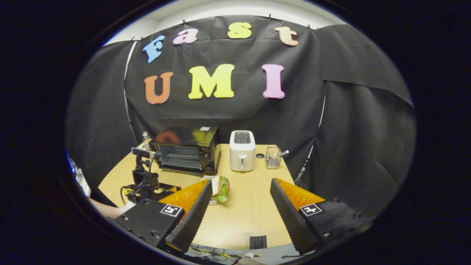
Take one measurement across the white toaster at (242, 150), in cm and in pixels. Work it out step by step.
Physical size: about 10.7 cm
Endpoints: (230, 150), (254, 150)
Size in the image = 254 - 230 = 24 px
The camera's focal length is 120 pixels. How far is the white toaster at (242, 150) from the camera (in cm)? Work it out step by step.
Depth = focal length * physical size / size in the image = 120 * 10.7 / 24 = 53.5 cm
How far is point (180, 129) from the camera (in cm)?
60.2
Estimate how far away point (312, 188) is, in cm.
76.8
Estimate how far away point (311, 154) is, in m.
0.882
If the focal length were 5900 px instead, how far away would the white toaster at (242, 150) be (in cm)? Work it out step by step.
Depth = focal length * physical size / size in the image = 5900 * 10.7 / 24 = 2630.4 cm
